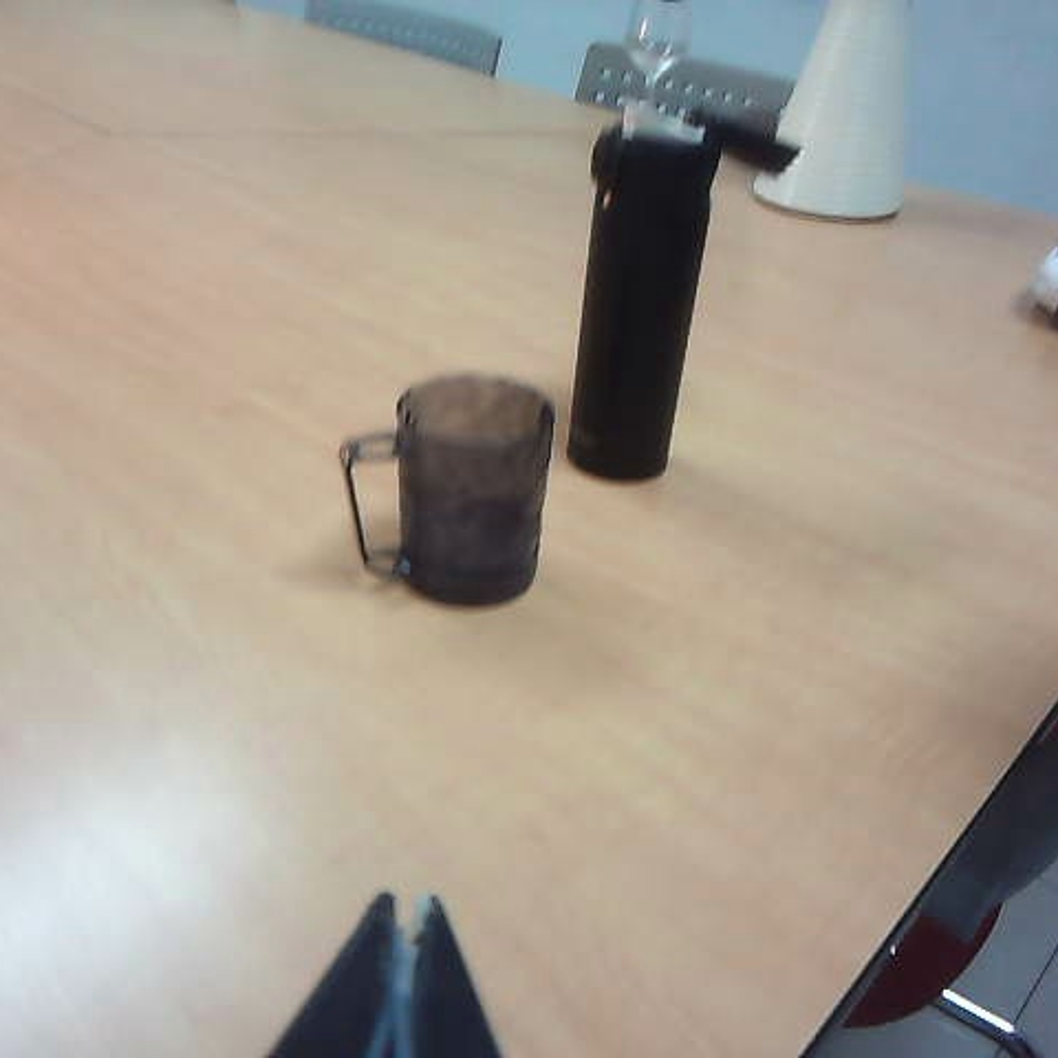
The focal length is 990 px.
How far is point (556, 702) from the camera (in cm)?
45.0
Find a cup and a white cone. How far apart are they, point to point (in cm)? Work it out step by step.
Cup: pixel (470, 488), depth: about 45.9 cm
White cone: pixel (845, 109), depth: about 106.3 cm
Difference in the image plane: about 57.5 cm
Depth difference = 106.3 - 45.9 = 60.4 cm
Total distance = sqrt(difference in the image plane^2 + depth difference^2) = sqrt(57.5^2 + 60.4^2) = 83.4 cm
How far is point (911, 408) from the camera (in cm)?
71.9
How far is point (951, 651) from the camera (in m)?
0.50
